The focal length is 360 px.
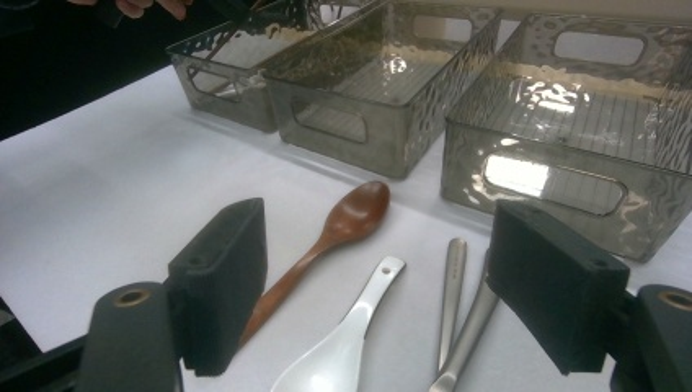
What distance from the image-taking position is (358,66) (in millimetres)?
485

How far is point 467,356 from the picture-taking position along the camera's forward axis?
196 millimetres

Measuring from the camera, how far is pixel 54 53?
499mm

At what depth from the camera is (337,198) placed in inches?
12.44

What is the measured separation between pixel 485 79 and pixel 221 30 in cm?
35.0

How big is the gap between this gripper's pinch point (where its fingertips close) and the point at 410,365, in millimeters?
135

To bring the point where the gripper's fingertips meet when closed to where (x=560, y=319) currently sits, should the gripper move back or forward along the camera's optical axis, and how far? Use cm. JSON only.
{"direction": "back", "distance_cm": 4.0}

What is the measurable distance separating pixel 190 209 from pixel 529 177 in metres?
0.281

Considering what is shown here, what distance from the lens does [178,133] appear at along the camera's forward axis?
0.422 metres

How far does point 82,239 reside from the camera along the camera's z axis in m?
0.307

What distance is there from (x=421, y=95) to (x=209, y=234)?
0.248 meters

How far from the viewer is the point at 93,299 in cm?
26.0

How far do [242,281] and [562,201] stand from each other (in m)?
0.236

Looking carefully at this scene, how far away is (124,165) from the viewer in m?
0.383

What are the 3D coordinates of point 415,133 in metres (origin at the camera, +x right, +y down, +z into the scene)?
(0.060, -0.055, 0.307)

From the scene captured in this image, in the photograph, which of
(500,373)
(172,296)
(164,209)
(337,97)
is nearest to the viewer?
(172,296)

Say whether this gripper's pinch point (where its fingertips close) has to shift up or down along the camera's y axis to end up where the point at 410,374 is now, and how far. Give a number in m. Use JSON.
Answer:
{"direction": "down", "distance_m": 0.096}

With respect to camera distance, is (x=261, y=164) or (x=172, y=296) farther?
(x=261, y=164)

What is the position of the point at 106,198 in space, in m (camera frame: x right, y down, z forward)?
(-0.234, 0.002, 0.346)

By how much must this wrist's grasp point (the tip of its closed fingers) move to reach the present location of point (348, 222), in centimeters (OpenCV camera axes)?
(-0.7, 1.4, 15.9)

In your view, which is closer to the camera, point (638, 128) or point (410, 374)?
point (410, 374)

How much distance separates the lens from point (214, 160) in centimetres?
37.5

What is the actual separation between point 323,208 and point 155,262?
141mm

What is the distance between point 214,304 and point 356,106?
0.810 ft

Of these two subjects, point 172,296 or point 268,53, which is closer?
point 172,296

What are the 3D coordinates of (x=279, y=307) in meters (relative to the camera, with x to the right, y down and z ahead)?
(-0.045, 0.076, 0.241)

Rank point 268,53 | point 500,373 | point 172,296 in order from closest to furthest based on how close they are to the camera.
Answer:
point 172,296 < point 500,373 < point 268,53
